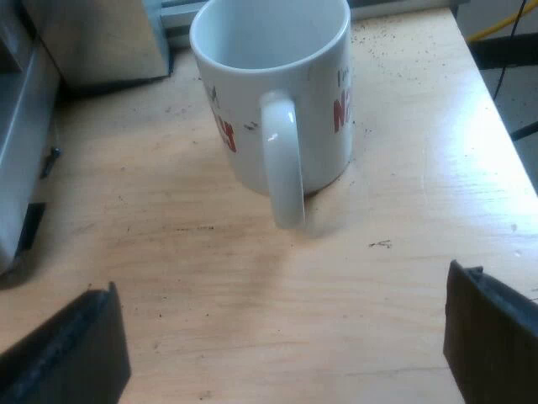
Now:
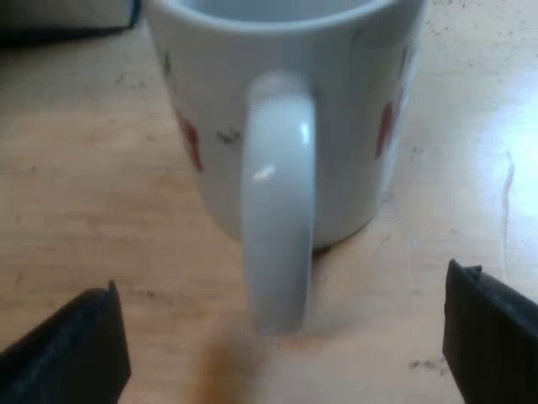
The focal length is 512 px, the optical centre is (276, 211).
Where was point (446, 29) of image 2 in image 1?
[383, 54]
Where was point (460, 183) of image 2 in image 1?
[395, 147]
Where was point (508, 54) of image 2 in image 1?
[425, 66]
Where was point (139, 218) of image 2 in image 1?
[196, 189]
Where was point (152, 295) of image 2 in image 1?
[212, 229]
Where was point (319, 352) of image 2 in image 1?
[315, 246]
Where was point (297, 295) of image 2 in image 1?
[298, 195]
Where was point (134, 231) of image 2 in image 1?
[194, 196]
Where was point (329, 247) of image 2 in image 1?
[316, 191]
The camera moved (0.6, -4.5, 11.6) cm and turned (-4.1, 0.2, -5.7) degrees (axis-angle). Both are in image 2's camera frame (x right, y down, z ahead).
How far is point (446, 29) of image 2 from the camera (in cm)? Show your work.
In image 1: (383, 54)
Lens distortion: small
With the camera's turn undone = (383, 54) rotated by (4.1, -0.2, 5.7) degrees = (401, 25)
Disparity in x = 401 - 446 = -45 px
Pixels from centre = 401 - 276 = 125 px
Depth = (focal length * move right - pixels from centre * move ahead) / disparity = (512 * 0.6 - 125 * 11.6) / (-45) = (307.2 - 1450) / (-45) = -1142.8 / (-45) = 25.4 cm
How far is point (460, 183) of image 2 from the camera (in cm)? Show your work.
In image 1: (395, 147)
Lens distortion: small
With the camera's turn undone = (395, 147) rotated by (4.1, -0.2, 5.7) degrees = (402, 122)
Disparity in y = 122 - 183 = -61 px
Pixels from centre = 122 - 211 = -89 px
Depth = (focal length * move down - pixels from centre * move ahead) / disparity = (512 * (-4.5) - (-89) * 11.6) / (-61) = (-2304 - (-1032.4)) / (-61) = -1271.6 / (-61) = 20.8 cm
